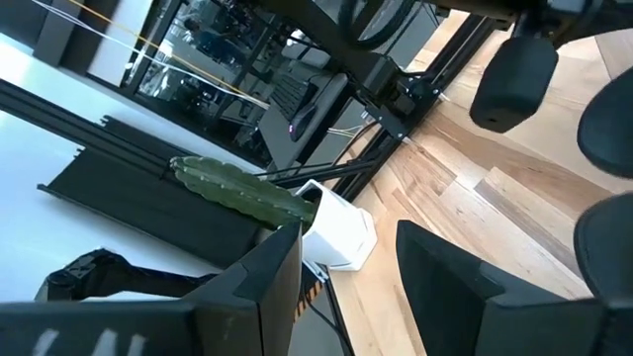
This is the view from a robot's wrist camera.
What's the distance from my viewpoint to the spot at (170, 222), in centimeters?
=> 299.3 cm
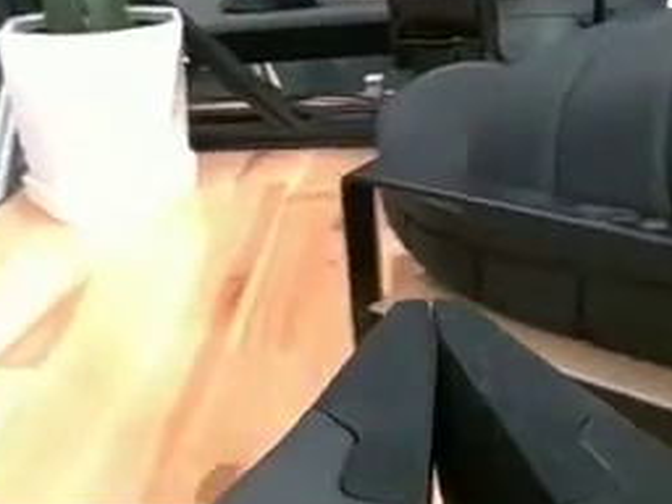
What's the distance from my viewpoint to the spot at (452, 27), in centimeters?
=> 72.4 cm
